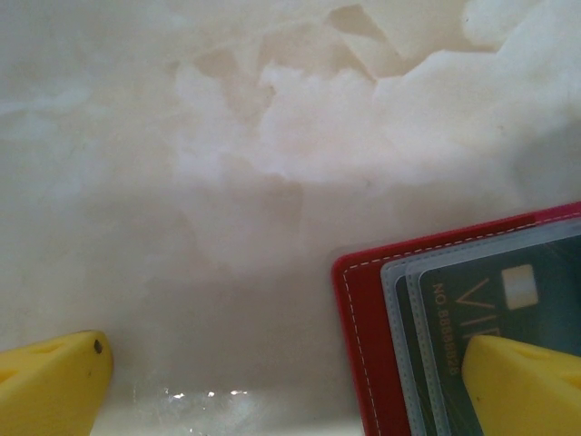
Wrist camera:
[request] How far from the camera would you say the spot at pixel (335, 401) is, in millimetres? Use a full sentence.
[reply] The spot at pixel (335, 401) has a depth from the camera of 100 mm.
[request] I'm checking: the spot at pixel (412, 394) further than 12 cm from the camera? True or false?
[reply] False.
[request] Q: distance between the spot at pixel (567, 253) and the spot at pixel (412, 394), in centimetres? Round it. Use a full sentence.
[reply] distance from the spot at pixel (567, 253) to the spot at pixel (412, 394) is roughly 6 cm
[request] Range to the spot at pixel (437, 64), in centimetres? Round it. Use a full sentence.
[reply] The distance between the lens and the spot at pixel (437, 64) is 9 cm.
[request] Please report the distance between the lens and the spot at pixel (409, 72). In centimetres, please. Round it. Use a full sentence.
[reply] The z-distance from the camera to the spot at pixel (409, 72) is 9 cm.
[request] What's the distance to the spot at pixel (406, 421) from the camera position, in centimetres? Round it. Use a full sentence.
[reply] The spot at pixel (406, 421) sits 10 cm from the camera.
